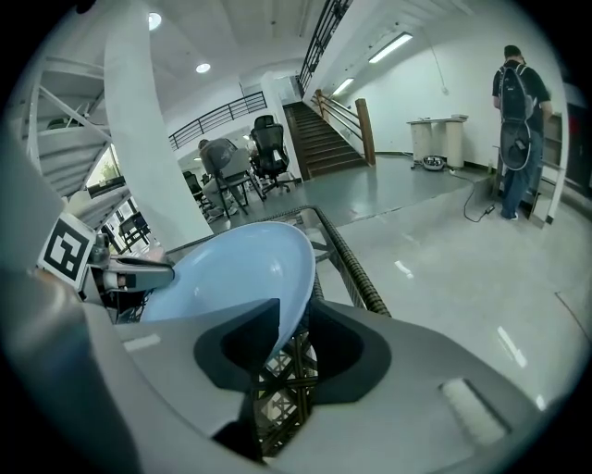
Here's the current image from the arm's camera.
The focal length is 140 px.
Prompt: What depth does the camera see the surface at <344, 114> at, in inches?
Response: It's roughly 106 inches from the lens.

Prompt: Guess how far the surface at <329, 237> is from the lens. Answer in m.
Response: Maybe 0.21 metres.

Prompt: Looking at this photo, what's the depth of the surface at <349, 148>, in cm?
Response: Depth: 274 centimetres.

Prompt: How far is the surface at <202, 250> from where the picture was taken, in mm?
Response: Approximately 171 millimetres.

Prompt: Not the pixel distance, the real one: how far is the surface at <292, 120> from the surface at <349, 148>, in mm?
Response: roughly 1452 millimetres

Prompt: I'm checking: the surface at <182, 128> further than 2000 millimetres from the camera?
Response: yes

